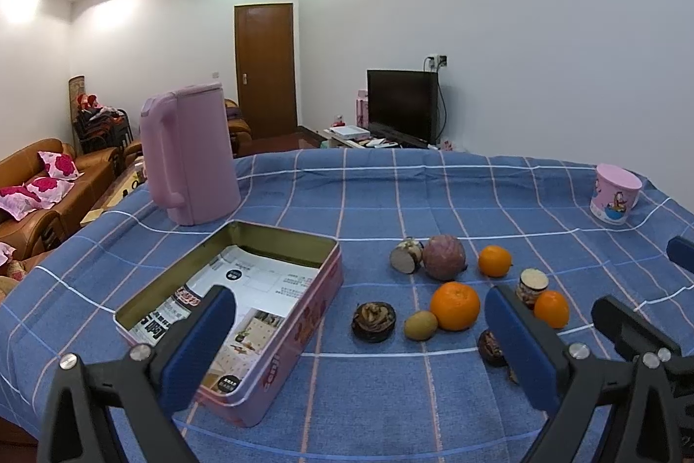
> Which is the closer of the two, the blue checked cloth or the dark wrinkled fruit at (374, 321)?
The blue checked cloth
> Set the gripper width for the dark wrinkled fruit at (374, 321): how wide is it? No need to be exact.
38 mm
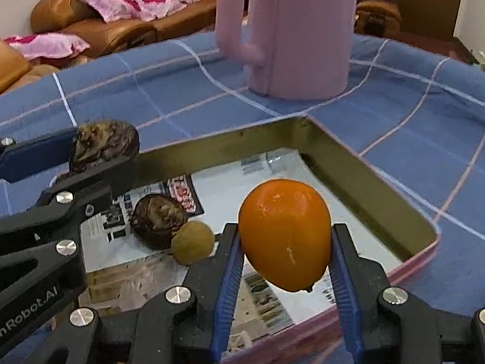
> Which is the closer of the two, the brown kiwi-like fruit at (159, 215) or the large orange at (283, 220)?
The large orange
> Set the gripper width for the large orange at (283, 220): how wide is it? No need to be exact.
31 mm
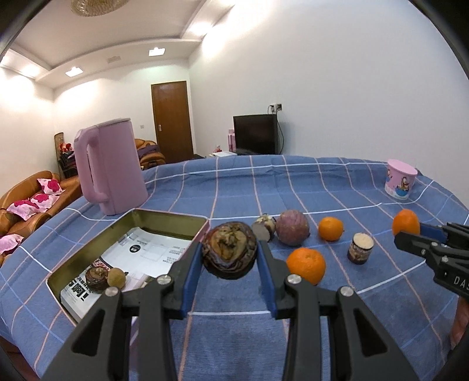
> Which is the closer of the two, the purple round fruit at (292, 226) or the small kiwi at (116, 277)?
The small kiwi
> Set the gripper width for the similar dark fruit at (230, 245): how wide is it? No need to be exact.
35 mm
